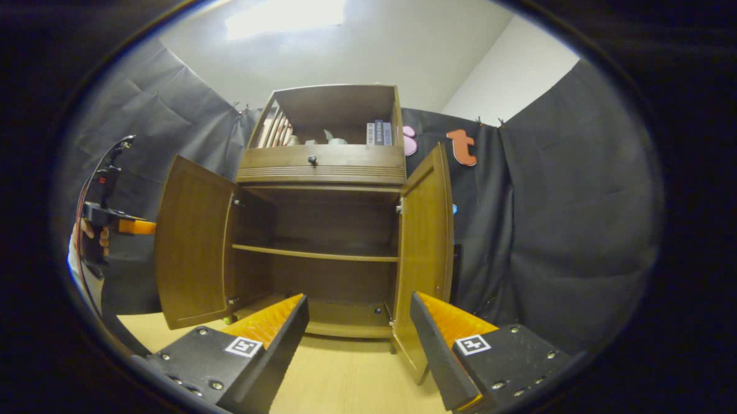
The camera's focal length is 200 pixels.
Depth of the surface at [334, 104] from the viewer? 0.931 m
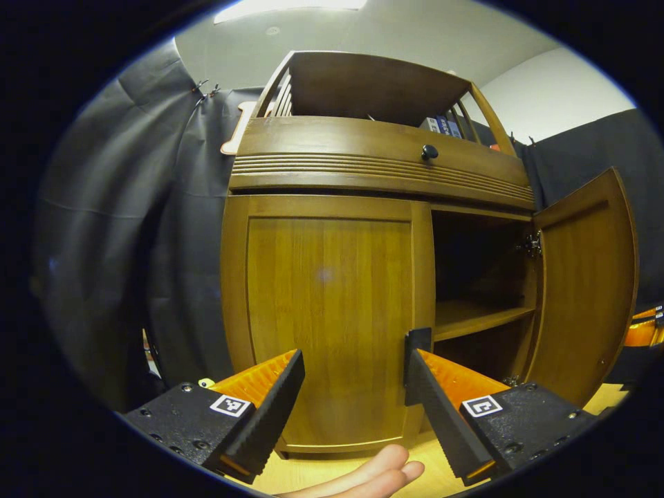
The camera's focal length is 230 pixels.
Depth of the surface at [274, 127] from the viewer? 0.271 m
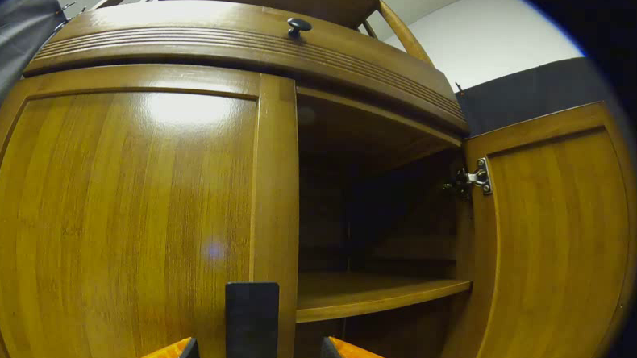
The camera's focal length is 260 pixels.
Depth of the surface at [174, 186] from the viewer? 0.143 m
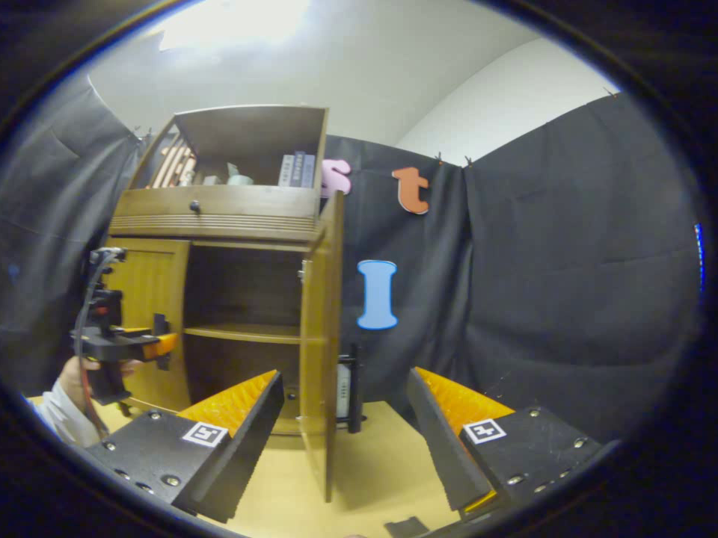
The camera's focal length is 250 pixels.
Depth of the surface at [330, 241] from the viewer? 0.252 m
